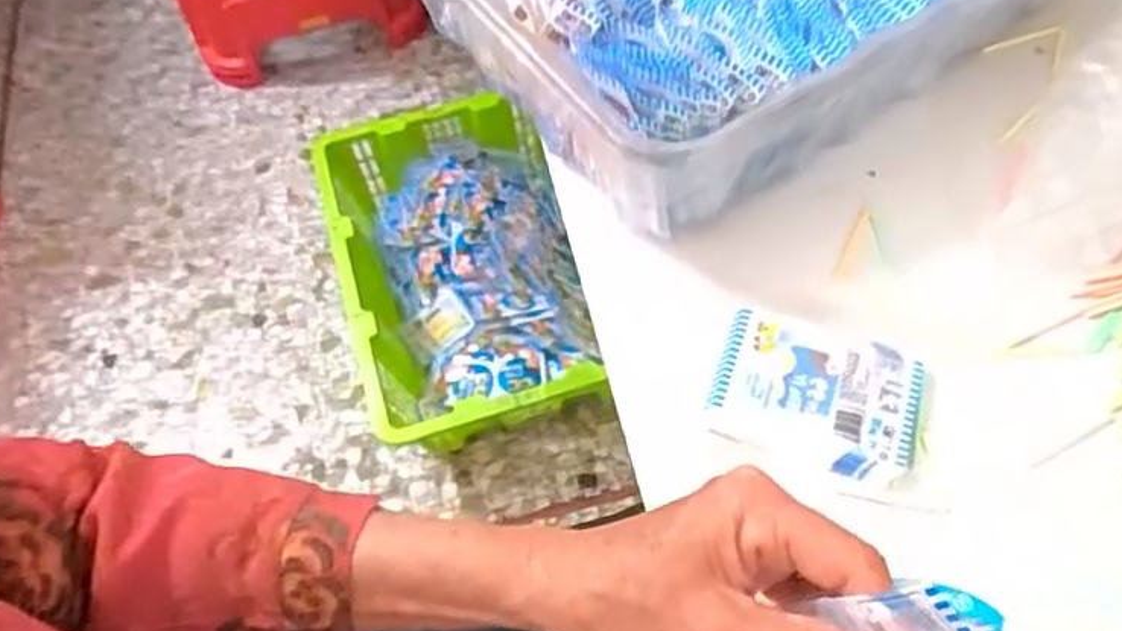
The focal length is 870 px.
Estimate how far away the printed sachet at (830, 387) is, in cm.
47.0
